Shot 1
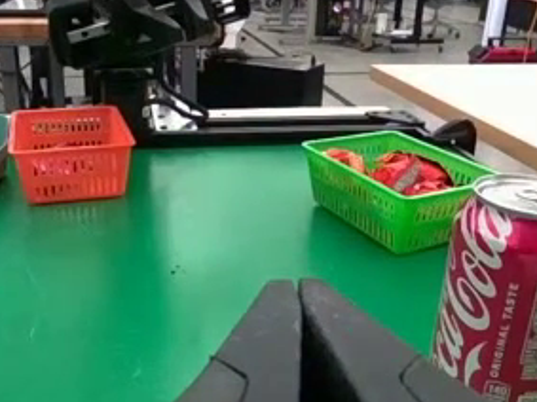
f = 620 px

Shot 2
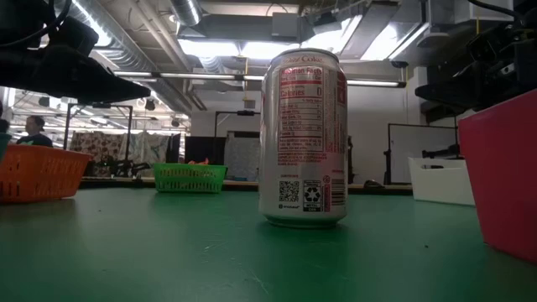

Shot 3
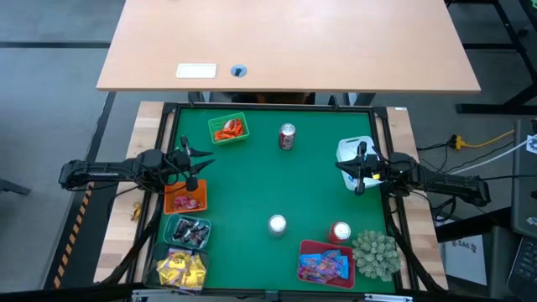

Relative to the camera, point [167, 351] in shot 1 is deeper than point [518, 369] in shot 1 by 68mm.
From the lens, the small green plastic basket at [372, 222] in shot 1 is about 510mm away.
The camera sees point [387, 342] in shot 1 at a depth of 79mm.
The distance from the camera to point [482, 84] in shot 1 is 1054mm.
